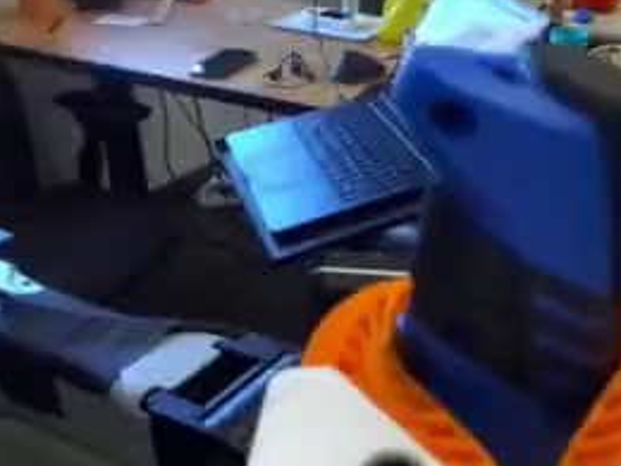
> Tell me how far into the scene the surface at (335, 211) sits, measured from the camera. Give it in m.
around 1.034 m
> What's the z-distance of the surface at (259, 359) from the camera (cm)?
around 42.4 cm
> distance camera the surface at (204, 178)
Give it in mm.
around 3263 mm
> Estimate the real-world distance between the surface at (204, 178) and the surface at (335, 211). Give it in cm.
around 227.0 cm
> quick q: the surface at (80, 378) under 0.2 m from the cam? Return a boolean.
false
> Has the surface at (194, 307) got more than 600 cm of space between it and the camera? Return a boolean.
false
